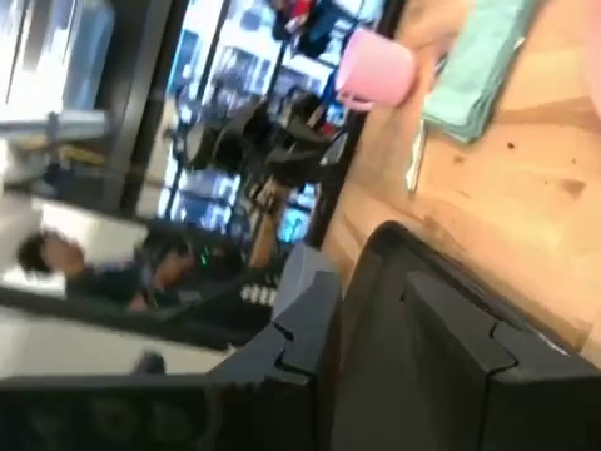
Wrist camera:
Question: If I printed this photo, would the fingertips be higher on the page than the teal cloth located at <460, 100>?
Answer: no

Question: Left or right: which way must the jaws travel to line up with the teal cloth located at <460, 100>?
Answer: right

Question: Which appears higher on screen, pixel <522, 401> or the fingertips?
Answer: the fingertips

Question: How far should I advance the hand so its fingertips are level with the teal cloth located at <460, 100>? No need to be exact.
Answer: roughly 12 inches

